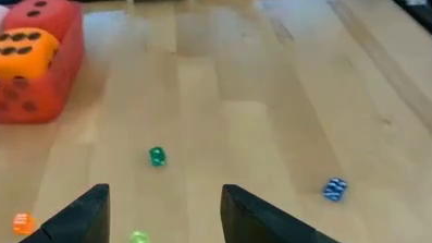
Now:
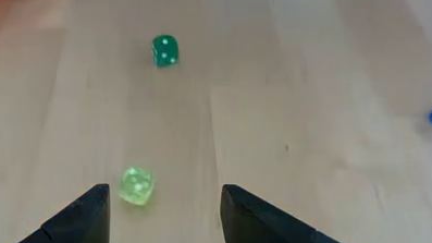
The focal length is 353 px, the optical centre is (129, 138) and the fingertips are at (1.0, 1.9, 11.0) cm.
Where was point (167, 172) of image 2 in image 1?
[160, 233]
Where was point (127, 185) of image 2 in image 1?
[134, 241]
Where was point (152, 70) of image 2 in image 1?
[149, 169]
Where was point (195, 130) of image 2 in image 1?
[176, 207]
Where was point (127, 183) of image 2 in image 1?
[134, 240]
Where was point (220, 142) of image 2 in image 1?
[192, 214]
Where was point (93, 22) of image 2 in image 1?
[111, 138]
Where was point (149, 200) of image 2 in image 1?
out of view
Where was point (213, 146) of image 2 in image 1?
[188, 217]
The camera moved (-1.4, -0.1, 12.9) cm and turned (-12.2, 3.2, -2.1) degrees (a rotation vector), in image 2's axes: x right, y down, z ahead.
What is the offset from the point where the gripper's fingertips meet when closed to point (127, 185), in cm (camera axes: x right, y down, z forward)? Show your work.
Same point in image 1: (134, 241)
Lens distortion: small
With the camera's turn undone = (134, 241) rotated by (12.2, -3.2, 2.1) degrees = (112, 163)
Parallax in y = 163 - 185 = -22 px
Pixels from centre = 163 - 138 = 25 px
Depth = (focal length × move down - pixels from centre × move ahead) / parallax = (353 × (-0.1) - 25 × 12.9) / (-22) = (-35.3 - 322.5) / (-22) = -357.8 / (-22) = 16.3 cm
Right of the camera = (x - centre x) × depth / focal length = (127 - 129) × 16.3 / 353 = -0.1 cm
Down from the camera = (y - centre y) × depth / focal length = (185 - 138) × 16.3 / 353 = 2.2 cm
Offset = (right, down, depth) - fingertips = (-0.1, 2.2, 16.3) - (1.0, 1.9, 11.0) = (-1.1, 0.3, 5.3) cm
Between the fingers? no
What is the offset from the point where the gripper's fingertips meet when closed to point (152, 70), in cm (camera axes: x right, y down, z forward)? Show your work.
Same point in image 1: (149, 169)
Lens distortion: small
With the camera's turn undone = (149, 169) rotated by (12.2, -3.2, 2.1) degrees = (129, 94)
Parallax in y = 94 - 70 = 24 px
Pixels from centre = 94 - 138 = -44 px
Depth = (focal length × move down - pixels from centre × move ahead) / parallax = (353 × (-0.1) - (-44) × 12.9) / 24 = (-35.3 - (-567.6)) / 24 = 532.3 / 24 = 22.2 cm
Right of the camera = (x - centre x) × depth / focal length = (152 - 129) × 22.2 / 353 = 1.4 cm
Down from the camera = (y - centre y) × depth / focal length = (70 - 138) × 22.2 / 353 = -4.3 cm
Offset = (right, down, depth) - fingertips = (1.4, -4.3, 22.2) - (1.0, 1.9, 11.0) = (0.4, -6.2, 11.2) cm
Between the fingers? no
